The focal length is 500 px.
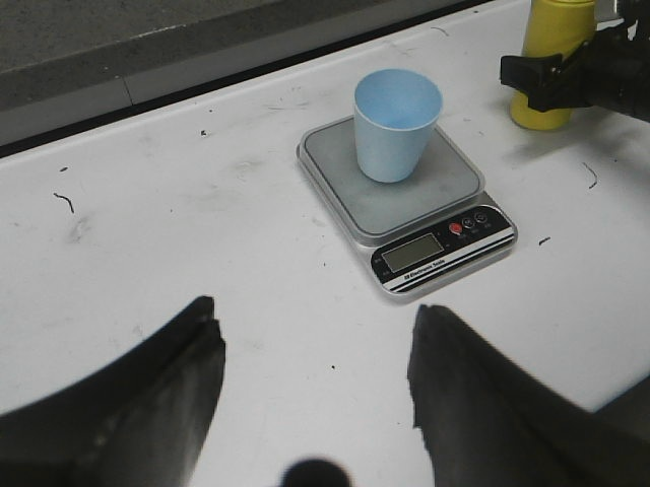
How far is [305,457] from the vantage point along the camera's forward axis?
36.6 cm

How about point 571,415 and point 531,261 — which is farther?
point 531,261

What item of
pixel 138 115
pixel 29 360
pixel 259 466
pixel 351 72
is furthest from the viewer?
pixel 351 72

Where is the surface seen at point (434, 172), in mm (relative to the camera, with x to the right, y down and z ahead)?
(104, -46, 479)

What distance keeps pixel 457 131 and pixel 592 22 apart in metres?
0.165

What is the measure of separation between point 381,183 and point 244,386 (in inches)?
8.50

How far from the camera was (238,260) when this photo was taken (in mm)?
461

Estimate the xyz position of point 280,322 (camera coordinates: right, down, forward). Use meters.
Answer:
(-0.038, 0.087, 0.426)

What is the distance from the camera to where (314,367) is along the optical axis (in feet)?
1.323

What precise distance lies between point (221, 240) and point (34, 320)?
16.8cm

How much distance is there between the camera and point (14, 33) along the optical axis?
0.494 metres

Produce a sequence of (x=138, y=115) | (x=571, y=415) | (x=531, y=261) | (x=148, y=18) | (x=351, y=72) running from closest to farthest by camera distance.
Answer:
(x=571, y=415) → (x=531, y=261) → (x=148, y=18) → (x=138, y=115) → (x=351, y=72)

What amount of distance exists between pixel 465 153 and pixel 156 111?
13.83 inches

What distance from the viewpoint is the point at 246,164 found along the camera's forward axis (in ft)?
1.737

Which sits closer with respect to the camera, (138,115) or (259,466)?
(259,466)

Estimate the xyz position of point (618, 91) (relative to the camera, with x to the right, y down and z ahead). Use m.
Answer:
(0.260, -0.115, 0.447)

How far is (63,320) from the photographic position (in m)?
0.423

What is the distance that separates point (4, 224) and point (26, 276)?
68mm

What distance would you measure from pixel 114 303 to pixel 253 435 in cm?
16.7

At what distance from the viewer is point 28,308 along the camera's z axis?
0.429 meters

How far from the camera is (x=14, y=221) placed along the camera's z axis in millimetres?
481

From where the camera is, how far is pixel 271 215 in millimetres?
491

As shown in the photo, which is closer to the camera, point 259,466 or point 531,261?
point 259,466
